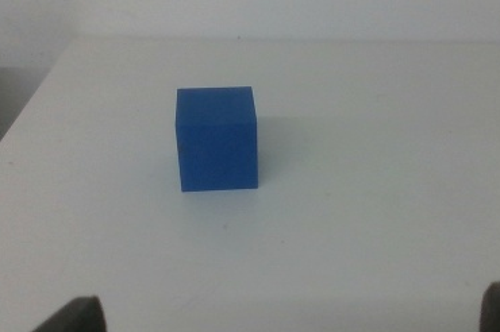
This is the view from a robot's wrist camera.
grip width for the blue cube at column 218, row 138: 0.050 m
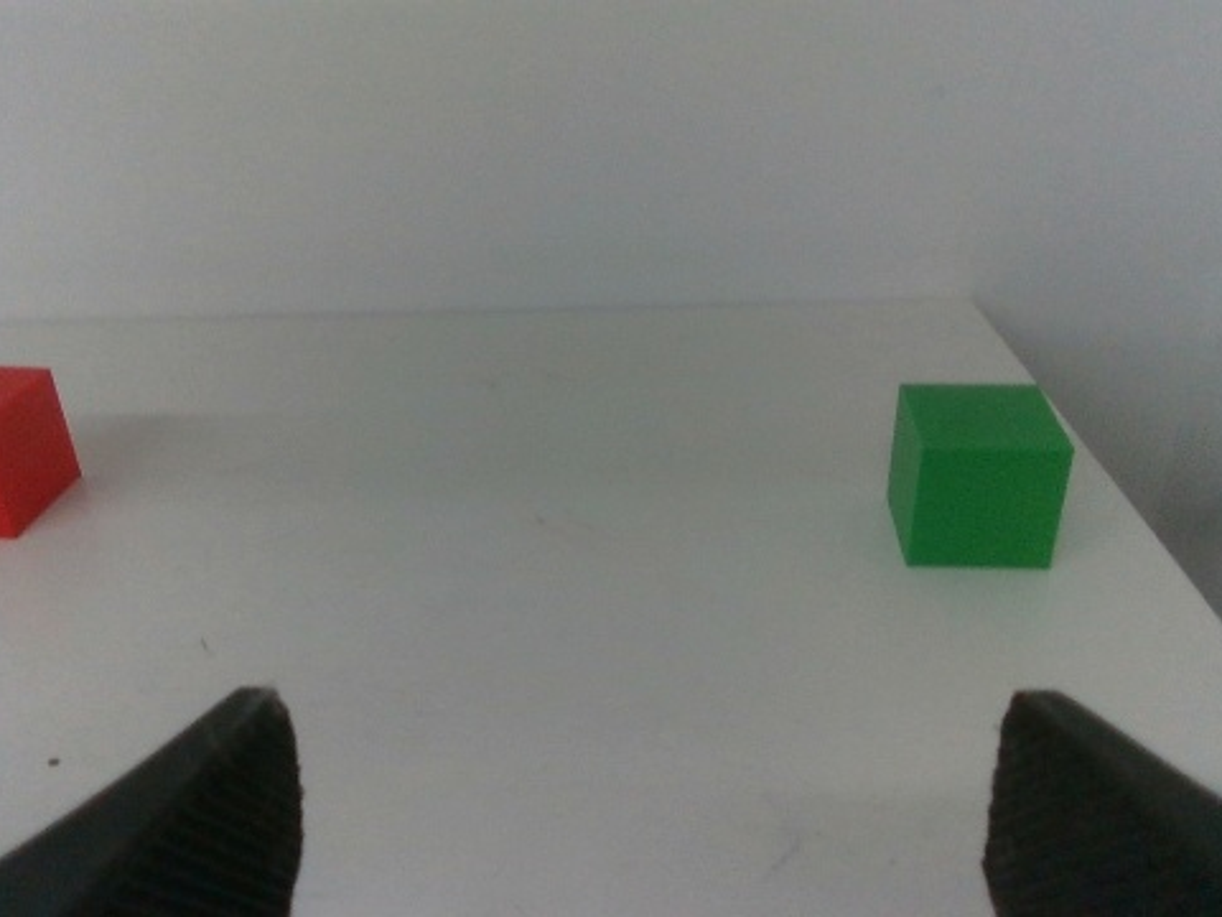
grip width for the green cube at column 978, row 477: 0.062 m
